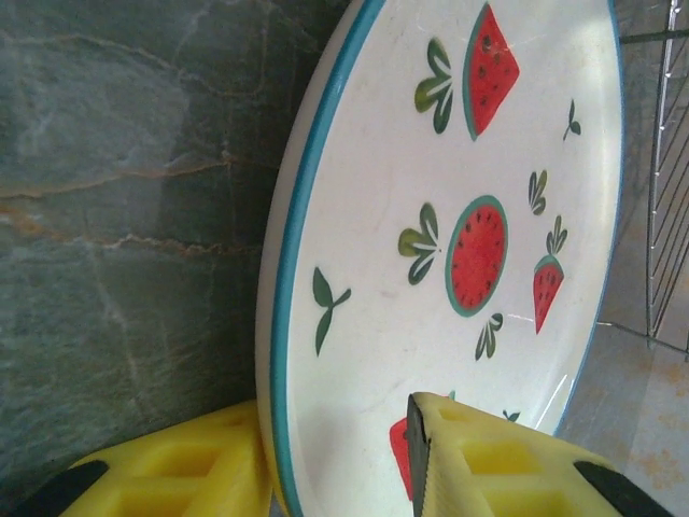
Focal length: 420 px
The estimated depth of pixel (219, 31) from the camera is 2.8 in.
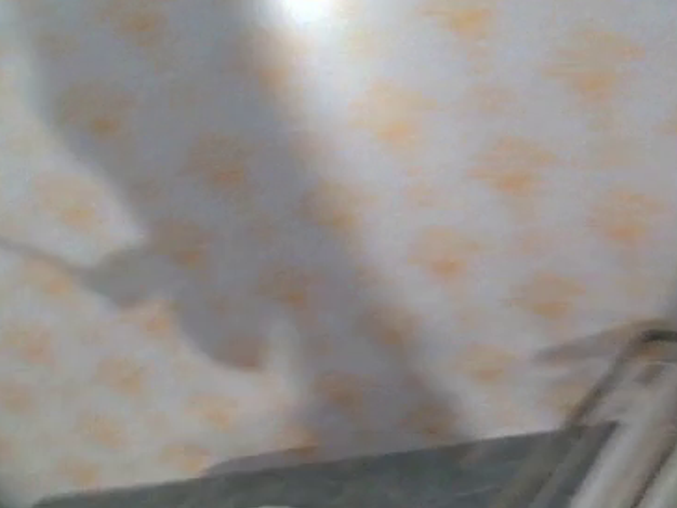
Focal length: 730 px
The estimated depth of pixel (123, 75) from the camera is 21.9 in.
